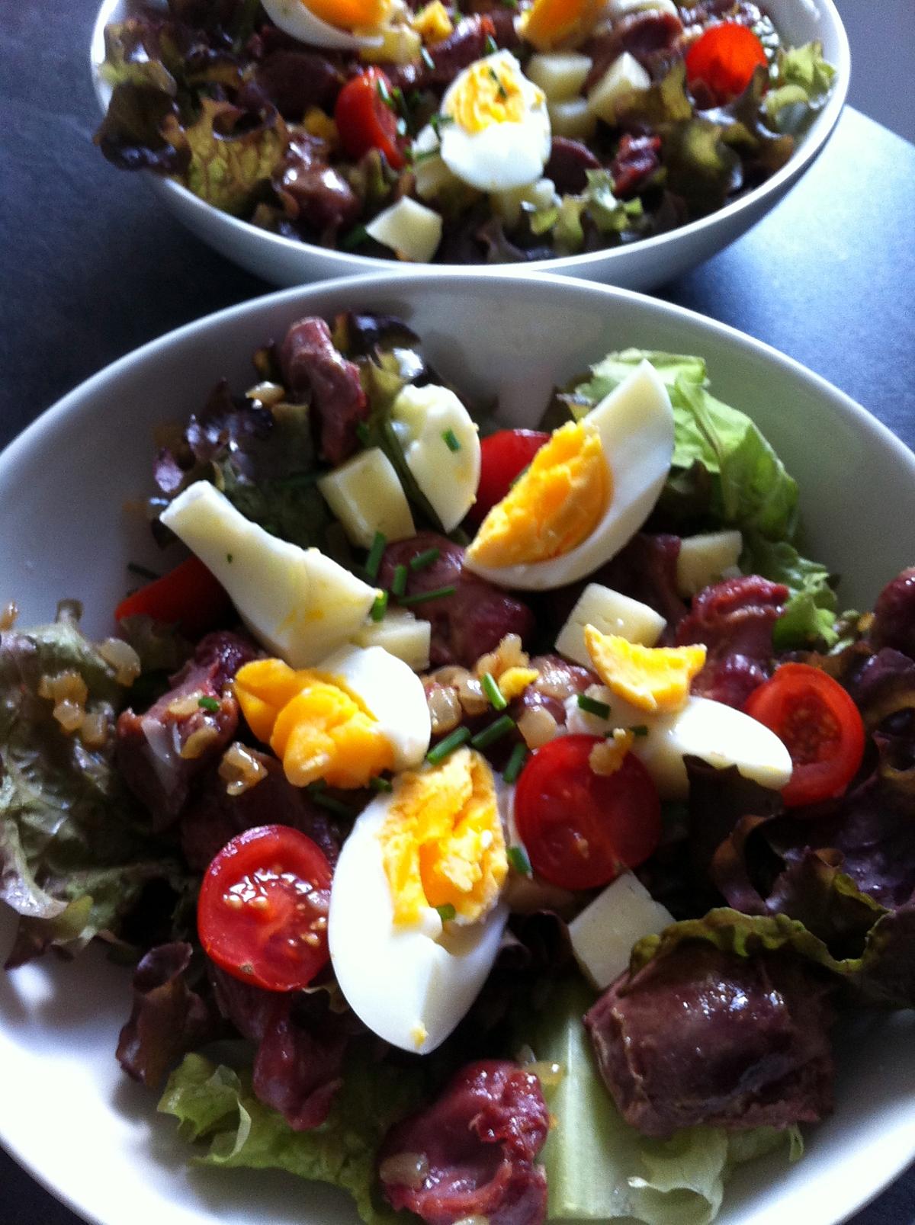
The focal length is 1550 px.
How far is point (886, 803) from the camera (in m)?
0.267
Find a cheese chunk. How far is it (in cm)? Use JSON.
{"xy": [606, 621], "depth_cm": 29.4}
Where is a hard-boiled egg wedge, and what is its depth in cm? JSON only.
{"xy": [419, 900], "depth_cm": 26.3}
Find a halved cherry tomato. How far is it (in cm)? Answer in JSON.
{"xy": [268, 908], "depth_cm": 26.5}
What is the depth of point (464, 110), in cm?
38.6
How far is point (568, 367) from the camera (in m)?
0.326
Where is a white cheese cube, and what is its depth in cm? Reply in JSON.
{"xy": [615, 928], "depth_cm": 26.5}
